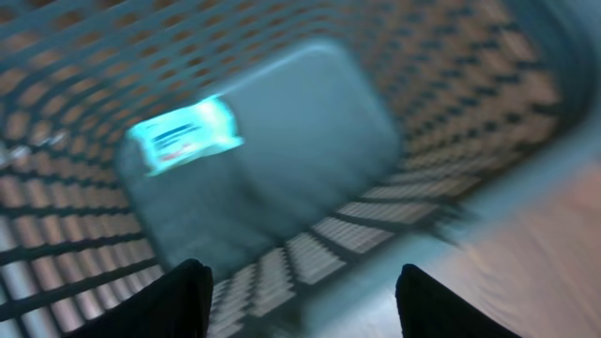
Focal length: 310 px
I need the width of the plastic bag. 68 millimetres.
Could you tell me how long the plastic bag is in the real world? 124 millimetres.
what is distance of the plastic bag to the camera 386 millimetres.
